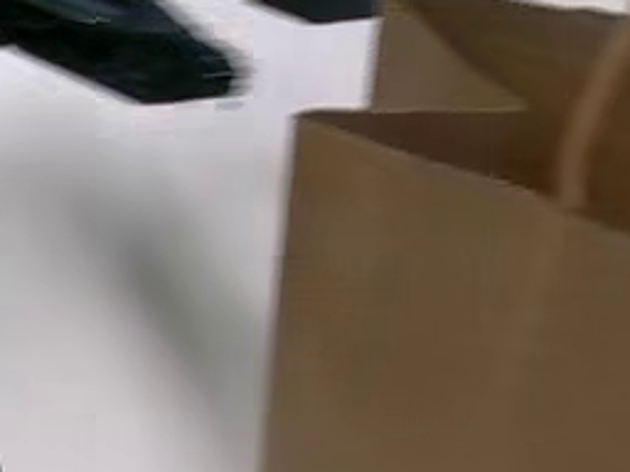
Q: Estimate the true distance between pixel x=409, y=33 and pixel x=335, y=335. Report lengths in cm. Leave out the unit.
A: 8.5
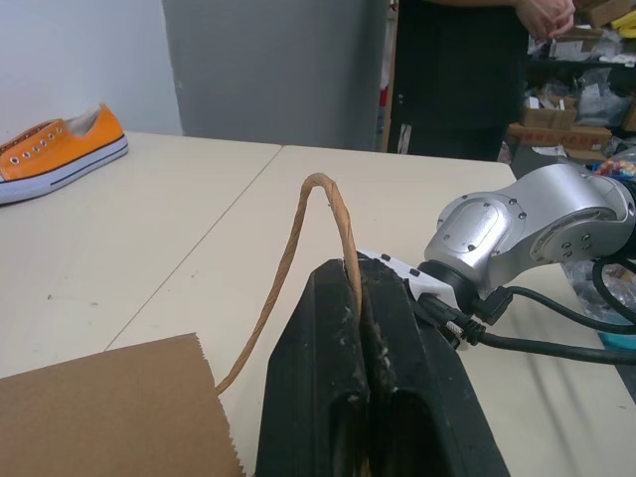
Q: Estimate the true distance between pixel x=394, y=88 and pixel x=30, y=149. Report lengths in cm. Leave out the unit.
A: 74.8
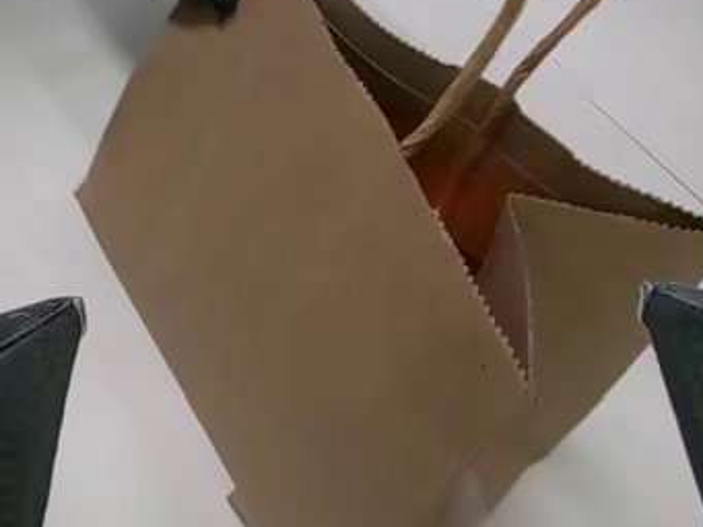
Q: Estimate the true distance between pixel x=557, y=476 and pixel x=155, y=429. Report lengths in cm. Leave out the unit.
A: 14.0
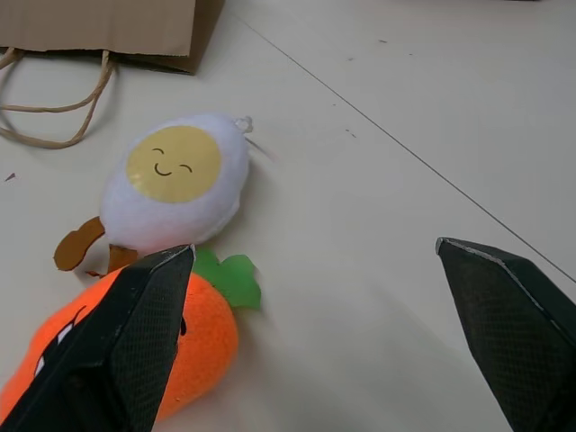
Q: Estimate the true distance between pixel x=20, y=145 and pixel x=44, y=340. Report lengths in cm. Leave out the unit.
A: 16.0
